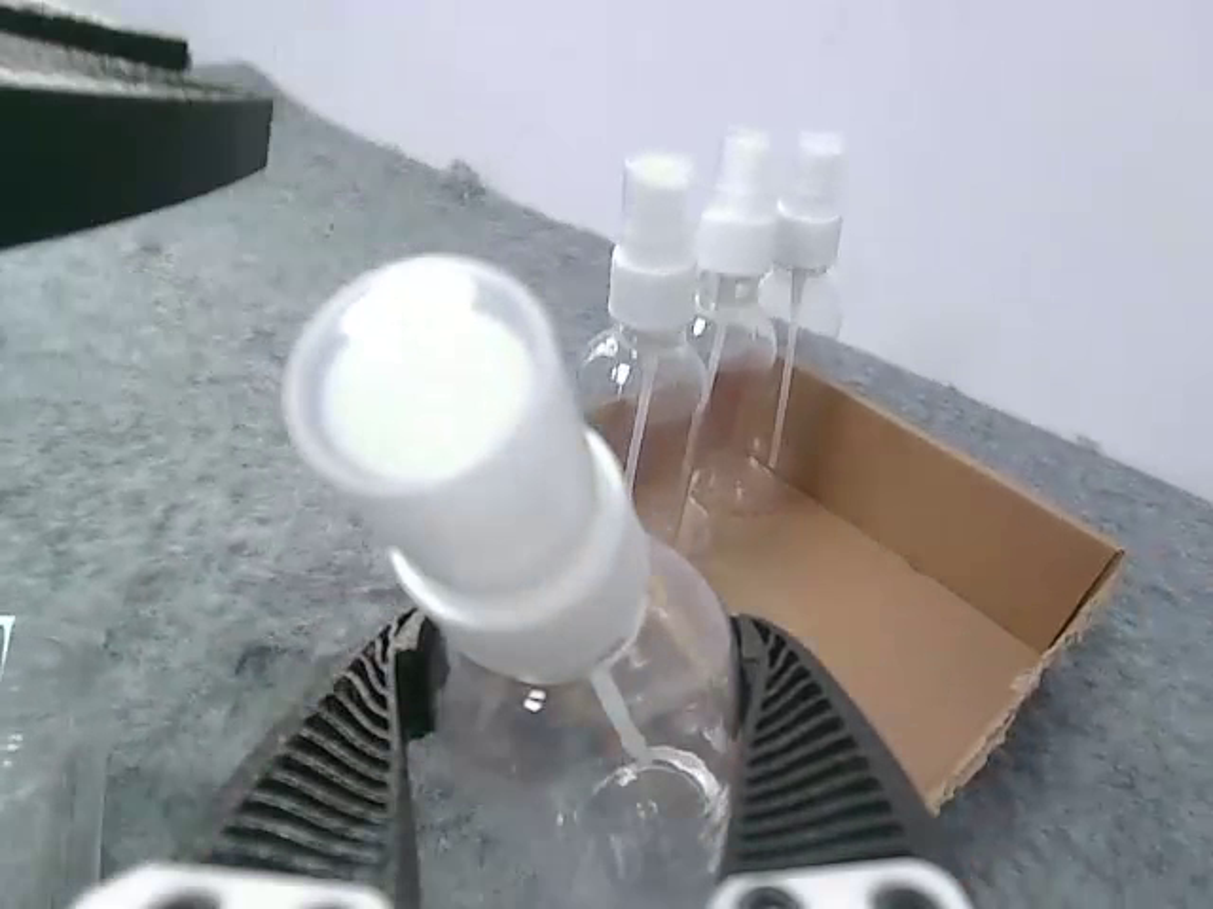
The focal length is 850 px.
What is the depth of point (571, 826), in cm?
11.2
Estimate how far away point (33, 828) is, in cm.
20.2
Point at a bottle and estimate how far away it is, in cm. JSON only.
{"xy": [588, 699], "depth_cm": 10.5}
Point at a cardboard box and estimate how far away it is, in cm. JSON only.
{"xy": [929, 578], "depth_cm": 33.4}
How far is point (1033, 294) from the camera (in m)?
0.422
